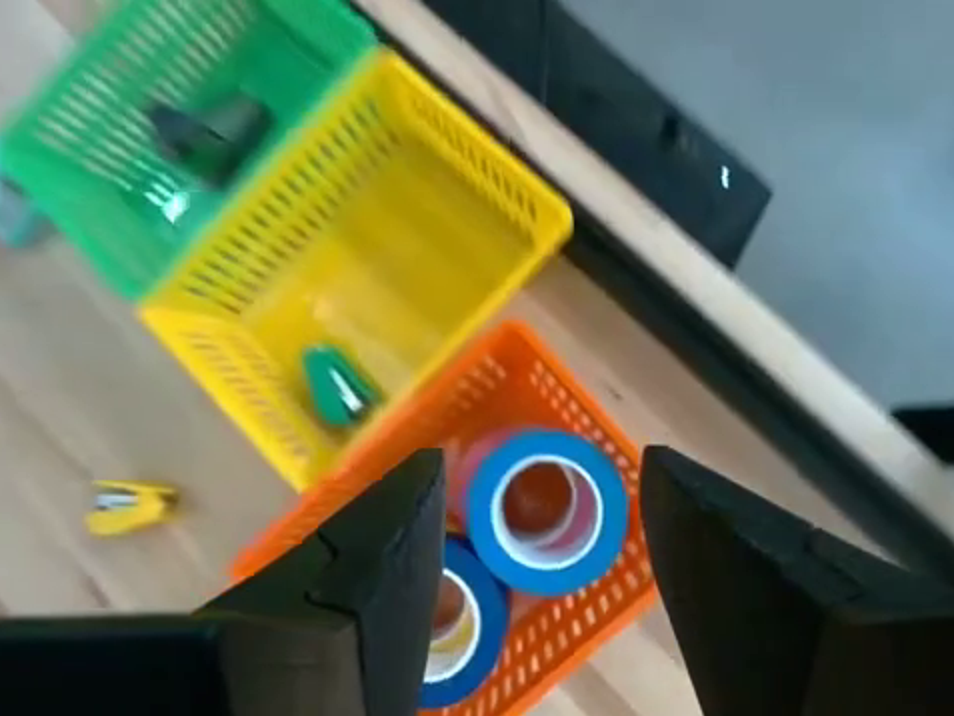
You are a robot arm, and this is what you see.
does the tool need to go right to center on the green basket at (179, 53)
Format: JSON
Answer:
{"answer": false}
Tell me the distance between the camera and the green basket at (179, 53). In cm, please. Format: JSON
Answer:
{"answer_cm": 32.2}
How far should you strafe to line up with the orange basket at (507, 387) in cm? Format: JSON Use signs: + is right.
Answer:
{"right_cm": -0.4}
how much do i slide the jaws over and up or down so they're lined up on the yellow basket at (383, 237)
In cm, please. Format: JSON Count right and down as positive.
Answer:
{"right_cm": -6.4, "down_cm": -0.1}
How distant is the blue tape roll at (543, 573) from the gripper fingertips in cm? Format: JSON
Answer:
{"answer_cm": 13.5}
